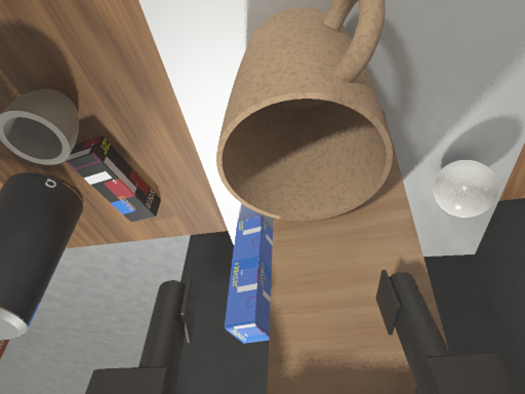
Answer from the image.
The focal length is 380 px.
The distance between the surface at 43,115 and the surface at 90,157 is 5.0 cm.
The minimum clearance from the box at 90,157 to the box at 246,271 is 7.3 cm.
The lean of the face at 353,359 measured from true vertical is 0 degrees.
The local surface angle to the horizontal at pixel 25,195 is 90 degrees.
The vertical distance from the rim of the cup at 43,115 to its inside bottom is 3.1 cm.
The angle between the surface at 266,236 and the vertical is 0 degrees.
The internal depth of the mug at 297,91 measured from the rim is 9.0 cm.
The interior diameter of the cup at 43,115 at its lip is 3.6 cm.
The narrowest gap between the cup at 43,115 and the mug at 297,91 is 11.5 cm.
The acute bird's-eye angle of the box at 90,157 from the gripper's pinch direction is 68 degrees.
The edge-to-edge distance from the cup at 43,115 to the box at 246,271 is 15.4 cm.
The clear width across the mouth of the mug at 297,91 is 7.5 cm.
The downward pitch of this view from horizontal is 41 degrees.
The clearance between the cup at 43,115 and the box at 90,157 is 1.1 cm.
